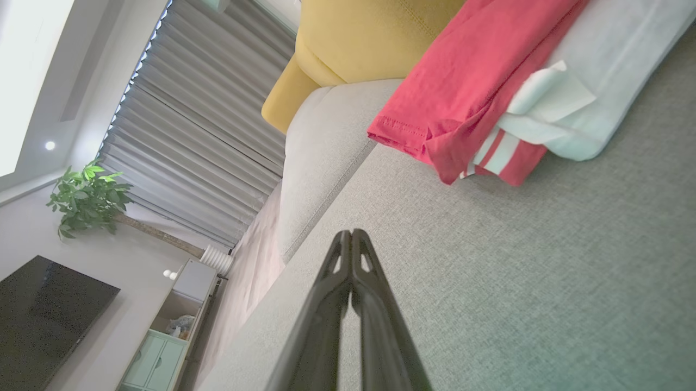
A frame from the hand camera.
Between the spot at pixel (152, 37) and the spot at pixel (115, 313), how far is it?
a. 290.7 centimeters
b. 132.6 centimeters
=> a
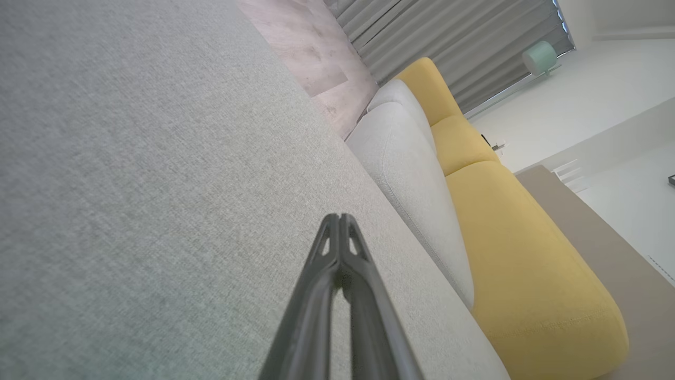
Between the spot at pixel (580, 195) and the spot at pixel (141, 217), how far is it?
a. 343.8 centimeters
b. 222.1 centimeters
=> b
